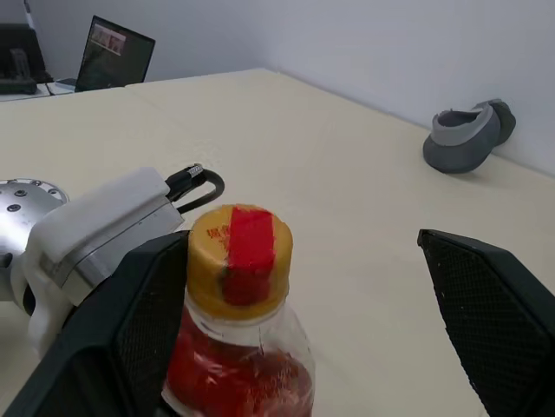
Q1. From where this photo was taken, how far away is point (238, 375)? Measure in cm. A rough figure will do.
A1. Depth: 10 cm.

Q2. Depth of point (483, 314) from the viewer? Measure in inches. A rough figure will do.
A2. It's roughly 3 in from the lens.

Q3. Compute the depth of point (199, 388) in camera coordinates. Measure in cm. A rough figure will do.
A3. I'd estimate 10 cm.

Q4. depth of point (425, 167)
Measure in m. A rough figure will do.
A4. I'd estimate 0.54 m.

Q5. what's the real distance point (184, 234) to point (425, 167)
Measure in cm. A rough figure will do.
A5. About 53 cm apart.

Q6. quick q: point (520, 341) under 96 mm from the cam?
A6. yes

